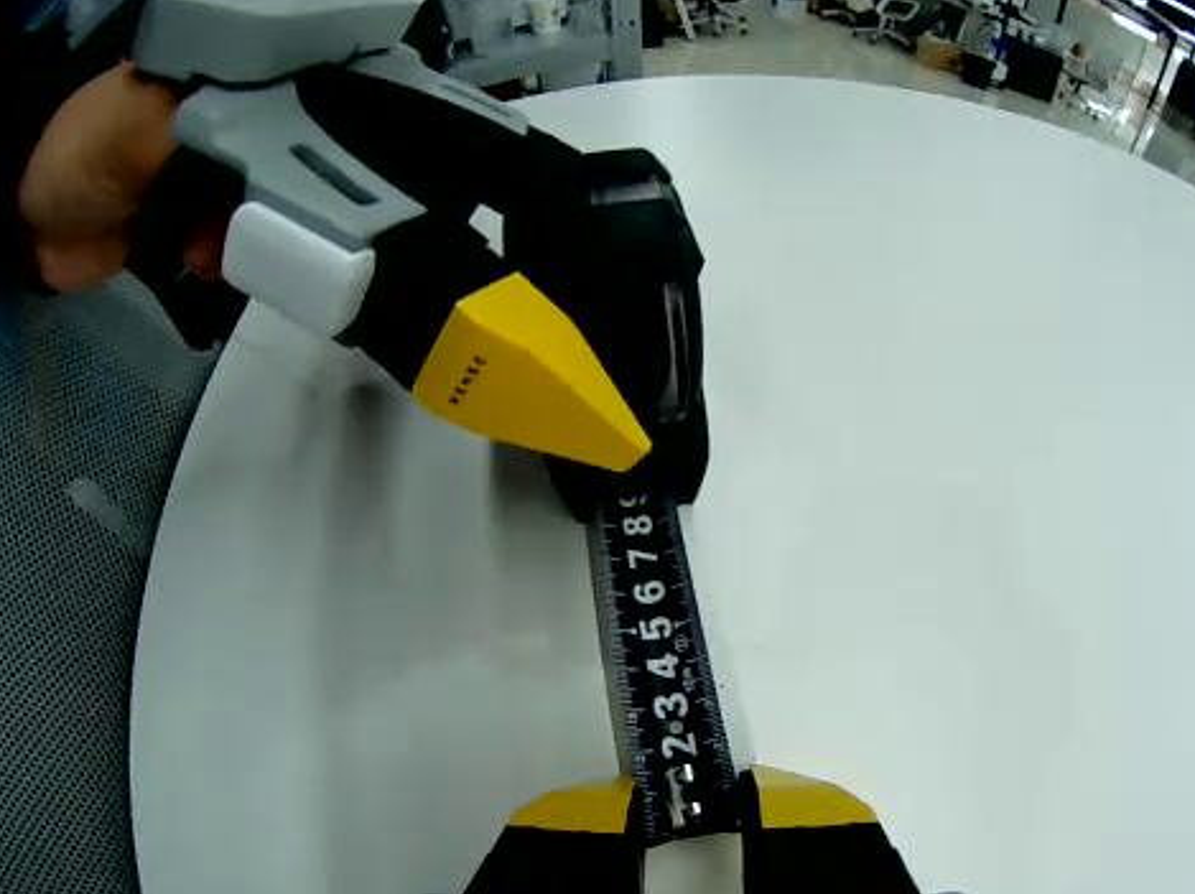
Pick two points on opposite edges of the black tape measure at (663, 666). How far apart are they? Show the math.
Physical span: about 2.3 cm
Edge pixels: (608, 679), (705, 657)
Span in the image = sqrt((705 - 608)^2 + (679 - 657)^2) = 99 px
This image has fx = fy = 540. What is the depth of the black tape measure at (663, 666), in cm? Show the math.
Depth = focal length * physical span / span in the image = 540 * 2.3 / 99 = 12.5 cm
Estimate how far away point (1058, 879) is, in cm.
10.4
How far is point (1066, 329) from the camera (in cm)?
20.8
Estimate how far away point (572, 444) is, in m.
0.111
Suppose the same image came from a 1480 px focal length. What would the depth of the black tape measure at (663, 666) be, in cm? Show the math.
Depth = focal length * physical span / span in the image = 1480 * 2.3 / 99 = 34.4 cm
